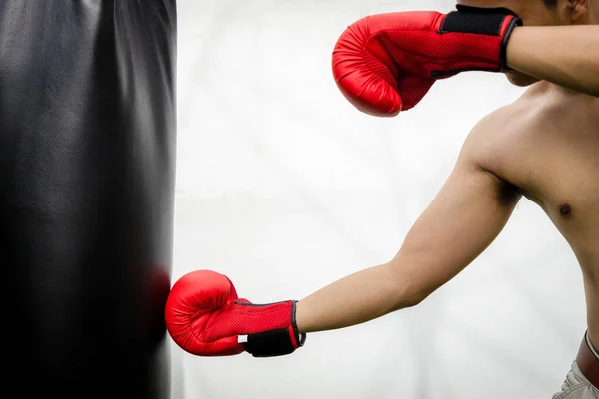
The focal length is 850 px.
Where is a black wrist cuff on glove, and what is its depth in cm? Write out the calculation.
Location: (483, 24)
Opposite edges: (447, 15), (511, 32)
Size in pixels = sqrt((511 - 447)**2 + (32 - 15)**2) = 66 px
True size ~ 9.1 cm
Depth = focal length * true size / size in pixels = 850 * 9.1 / 66 = 117.2 cm
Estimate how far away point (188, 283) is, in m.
1.378
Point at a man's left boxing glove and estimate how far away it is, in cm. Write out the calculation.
Location: (416, 53)
Opposite edges: (334, 77), (520, 23)
Size in pixels = sqrt((520 - 334)**2 + (77 - 23)**2) = 194 px
True size ~ 27.9 cm
Depth = focal length * true size / size in pixels = 850 * 27.9 / 194 = 122.2 cm
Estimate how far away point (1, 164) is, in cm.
122.2
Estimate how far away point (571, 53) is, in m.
1.126
